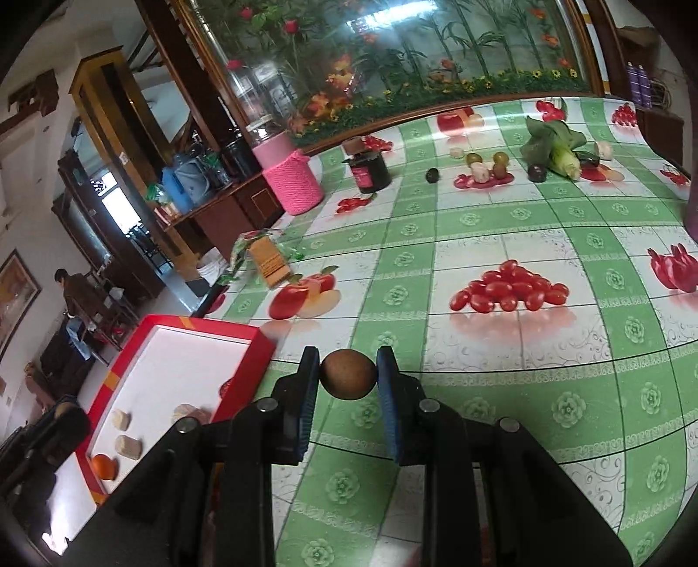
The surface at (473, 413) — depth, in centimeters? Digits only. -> 12.9
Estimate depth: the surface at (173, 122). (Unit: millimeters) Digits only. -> 3327
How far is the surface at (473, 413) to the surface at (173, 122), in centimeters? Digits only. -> 537.0
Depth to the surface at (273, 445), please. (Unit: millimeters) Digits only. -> 66
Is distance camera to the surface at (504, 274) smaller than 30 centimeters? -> yes
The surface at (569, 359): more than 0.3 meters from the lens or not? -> no
